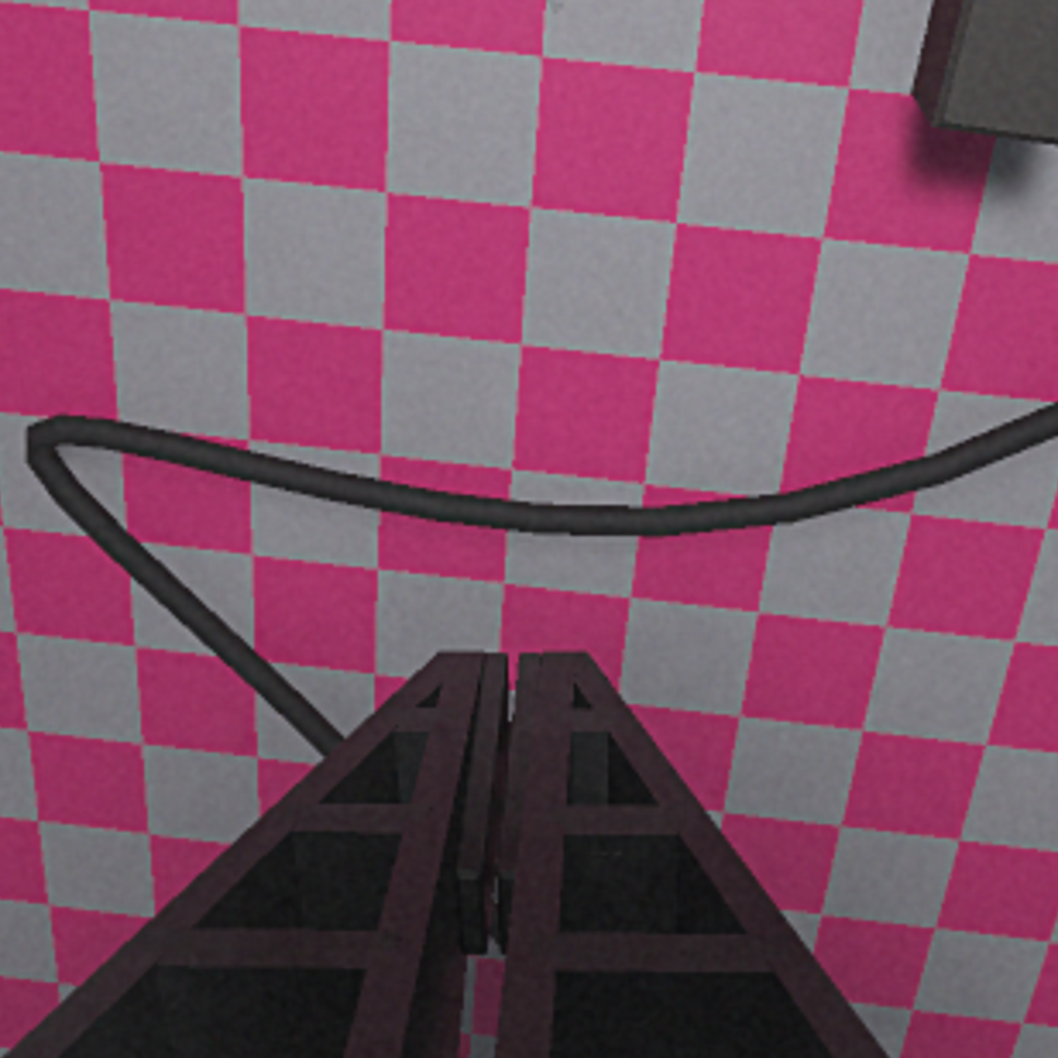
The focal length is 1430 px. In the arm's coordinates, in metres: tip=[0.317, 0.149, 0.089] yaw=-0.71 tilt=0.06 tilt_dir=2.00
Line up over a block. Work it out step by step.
Block: pixel (1015, 25)
Going straight down, the gripper lands at: (591, 301)
Offset right in the image: about 0.060 m
Offset up in the image: about 0.049 m
Image right, in the arm's axes = (cos(yaw), sin(yaw)) = (cos(-0.71), sin(-0.71)) = (0.758, -0.652)
Image up, in the arm's axes = (-sin(yaw), cos(yaw)) = (0.652, 0.758)
Move = offset right * image right + offset up * image up = 0.060 * (0.758, -0.652) + 0.049 * (0.652, 0.758) = (0.077, -0.002) m
Goal = tip + move = (0.317, 0.149) + (0.077, -0.002) = (0.394, 0.147) m
Distance to move = sqrt(0.077^2 + (-0.002)^2) = 0.077 m
Lined up to begin with (within 0.02 m)? 0.077 >= 0.02, so no
